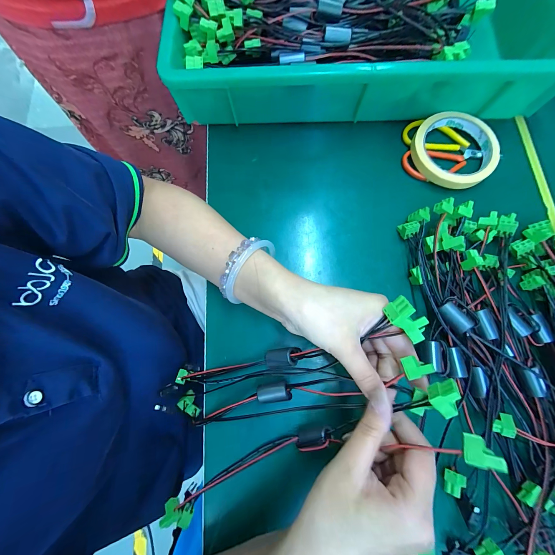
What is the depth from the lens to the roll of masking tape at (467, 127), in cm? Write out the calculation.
Edges: (410, 150), (500, 150)
True size parallel to the image plane ≈ 10.7 cm
Size in pixels = 500 - 410 = 90 px
Focal length ≈ 250 px
Distance = focal length · true size / size in pixels = 250 · 10.7 / 90 = 29.7 cm
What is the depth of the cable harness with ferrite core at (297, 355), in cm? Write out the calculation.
Edges: (184, 381), (408, 302)
True size parallel to the image plane ≈ 21.5 cm
Size in pixels = √((408 - 184)² + (381 - 302)²) = 238 px
Distance = focal length · true size / size in pixels = 250 · 21.5 / 238 = 22.6 cm
